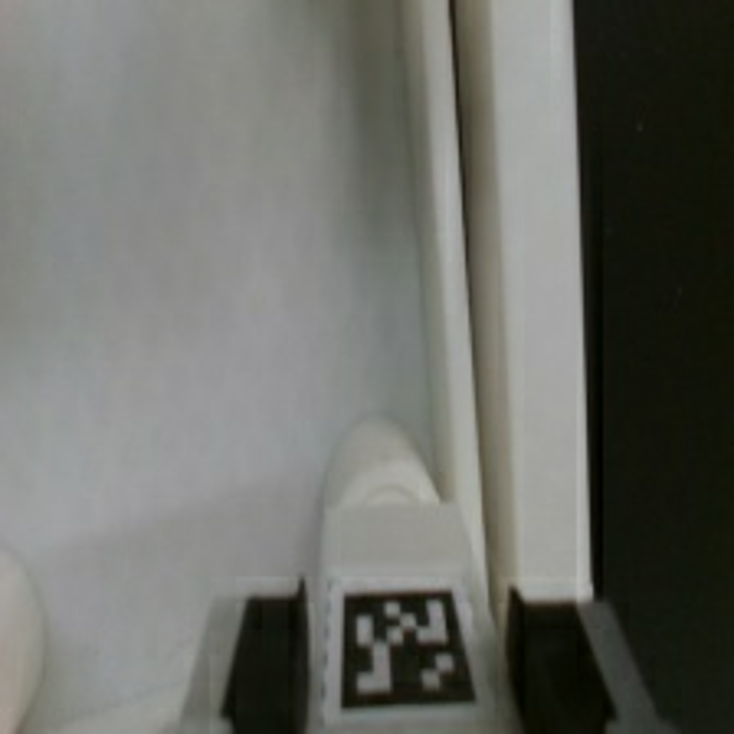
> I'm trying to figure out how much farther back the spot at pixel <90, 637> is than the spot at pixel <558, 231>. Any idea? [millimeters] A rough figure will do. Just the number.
23
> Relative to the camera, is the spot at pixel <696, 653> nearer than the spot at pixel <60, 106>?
no
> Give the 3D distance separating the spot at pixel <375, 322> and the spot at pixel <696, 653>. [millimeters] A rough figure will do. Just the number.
133
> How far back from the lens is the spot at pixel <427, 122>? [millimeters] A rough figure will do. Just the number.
134
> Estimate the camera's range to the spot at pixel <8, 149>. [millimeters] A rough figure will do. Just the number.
140
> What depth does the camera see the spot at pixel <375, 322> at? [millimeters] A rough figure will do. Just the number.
157
